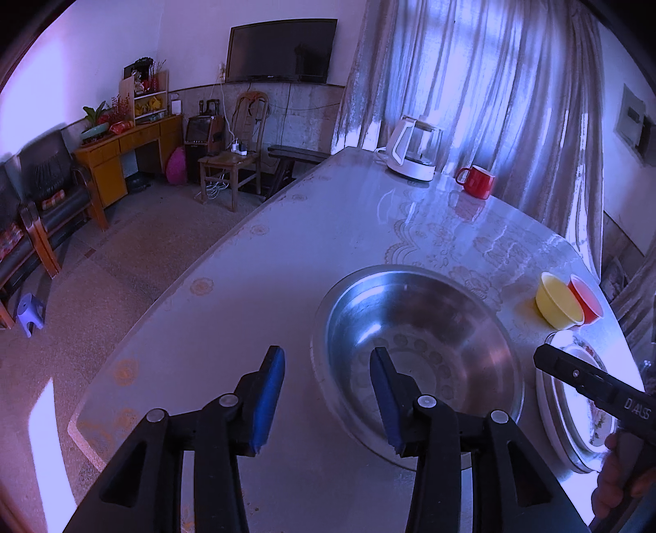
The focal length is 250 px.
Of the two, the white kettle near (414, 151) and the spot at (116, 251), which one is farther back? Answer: The spot at (116, 251)
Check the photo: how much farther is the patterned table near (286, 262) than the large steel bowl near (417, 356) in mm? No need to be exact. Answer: 71 mm
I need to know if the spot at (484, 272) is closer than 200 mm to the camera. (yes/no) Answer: No
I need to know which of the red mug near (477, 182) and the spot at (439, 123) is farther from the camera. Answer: The spot at (439, 123)
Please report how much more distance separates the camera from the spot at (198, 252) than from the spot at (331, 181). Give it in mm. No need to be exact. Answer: 966 mm
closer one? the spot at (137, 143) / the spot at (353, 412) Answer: The spot at (353, 412)
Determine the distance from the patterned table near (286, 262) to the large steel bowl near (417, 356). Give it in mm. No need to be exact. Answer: 175 mm
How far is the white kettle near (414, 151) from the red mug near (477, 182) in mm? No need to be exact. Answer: 228 mm
